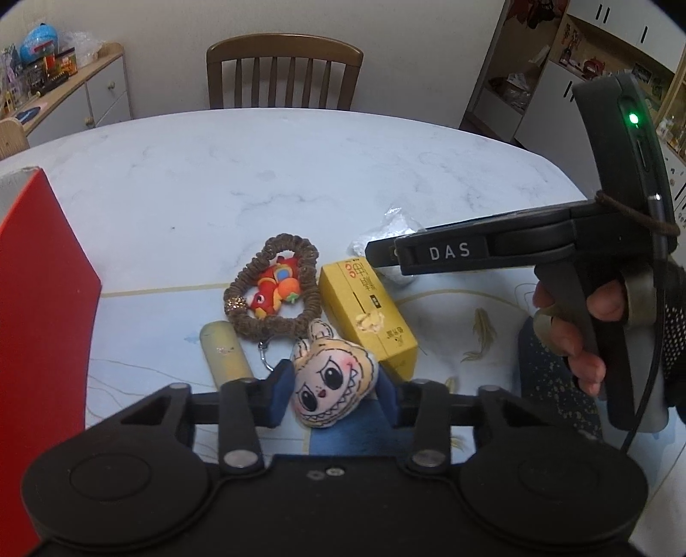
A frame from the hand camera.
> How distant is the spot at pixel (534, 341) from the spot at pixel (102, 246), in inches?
Roughly 13.7 in in a straight line.
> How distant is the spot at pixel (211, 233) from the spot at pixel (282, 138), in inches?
Roughly 6.3 in in a straight line.
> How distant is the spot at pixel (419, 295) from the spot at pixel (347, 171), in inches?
Roughly 6.0 in in a straight line.
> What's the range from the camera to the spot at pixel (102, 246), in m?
The spot at pixel (102, 246) sits about 0.198 m away.
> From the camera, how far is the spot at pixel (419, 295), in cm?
The depth is 21.9 cm.
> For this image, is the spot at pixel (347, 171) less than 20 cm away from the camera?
no
